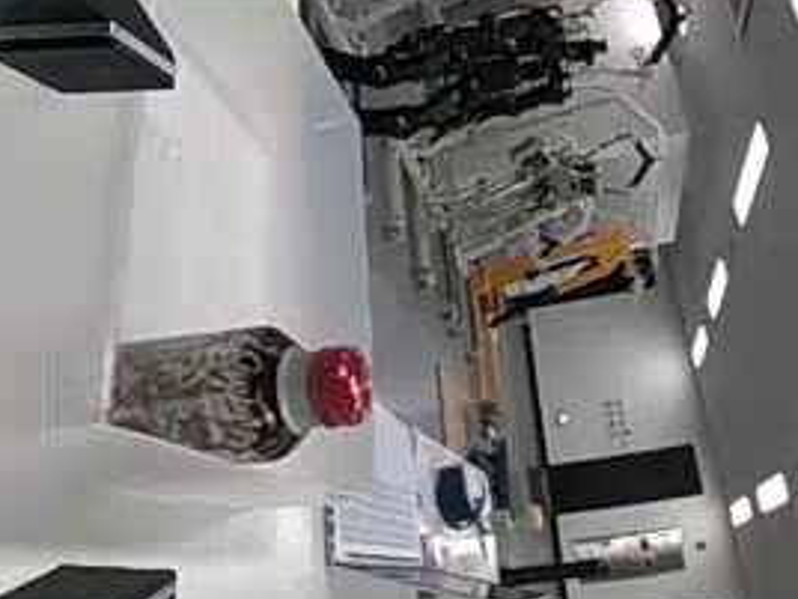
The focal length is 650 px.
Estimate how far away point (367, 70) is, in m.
2.87
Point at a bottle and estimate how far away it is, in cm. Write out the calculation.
Position in the image: (227, 394)
Endpoints: (239, 332), (239, 460)
Size in the image = 460 − 332 = 128 px
Actual size ≈ 5.8 cm
Depth = focal length × actual size / size in the image = 650 × 5.8 / 128 = 29.5 cm
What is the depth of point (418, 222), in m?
4.55
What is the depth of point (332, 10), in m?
3.14
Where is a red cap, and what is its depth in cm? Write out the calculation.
Position in the image: (340, 388)
Endpoints: (339, 350), (339, 424)
Size in the image = 424 − 350 = 74 px
Actual size ≈ 3.4 cm
Depth = focal length × actual size / size in the image = 650 × 3.4 / 74 = 29.9 cm
